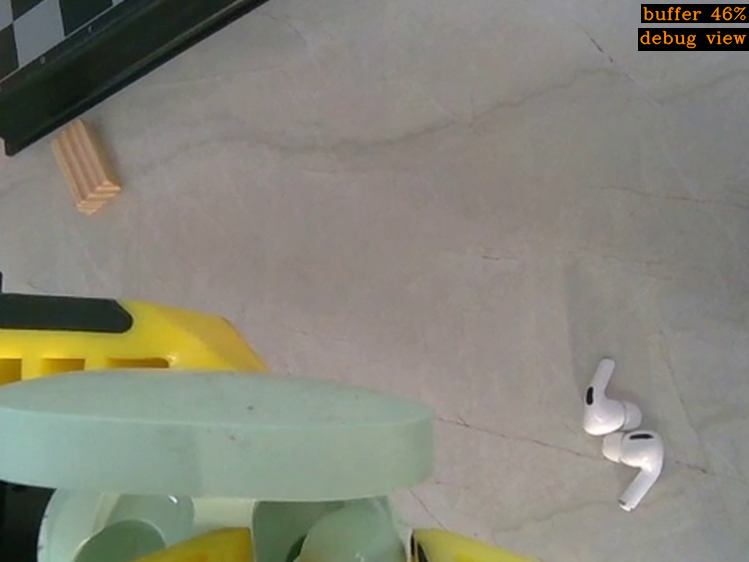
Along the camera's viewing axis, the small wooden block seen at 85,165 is 40.5 cm out.
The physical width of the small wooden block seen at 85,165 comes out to 3.3 cm.
